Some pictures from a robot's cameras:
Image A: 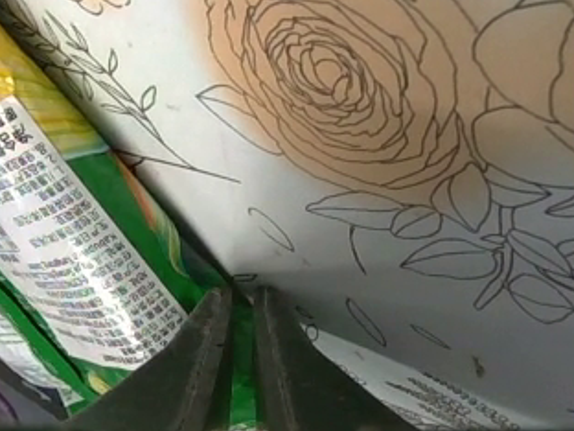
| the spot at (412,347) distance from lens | 13 centimeters. |
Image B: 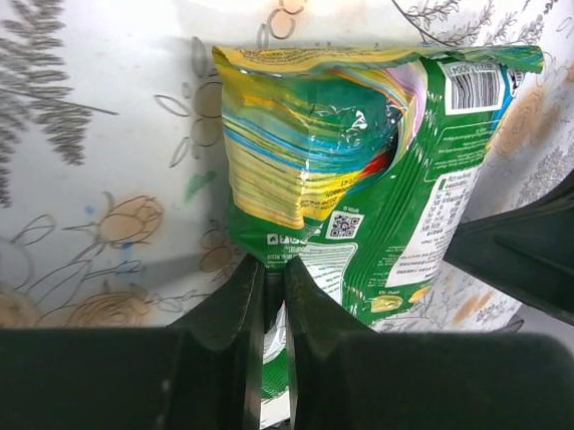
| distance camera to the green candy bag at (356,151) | 11 centimeters. |
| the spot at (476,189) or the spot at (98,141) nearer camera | The spot at (98,141). |
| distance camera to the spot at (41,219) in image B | 10 centimeters. |
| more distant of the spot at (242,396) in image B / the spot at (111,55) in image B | The spot at (111,55) in image B. |
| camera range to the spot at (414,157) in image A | 9 centimeters. |
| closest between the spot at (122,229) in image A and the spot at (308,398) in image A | The spot at (308,398) in image A. |
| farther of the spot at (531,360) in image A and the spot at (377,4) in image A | The spot at (531,360) in image A. |
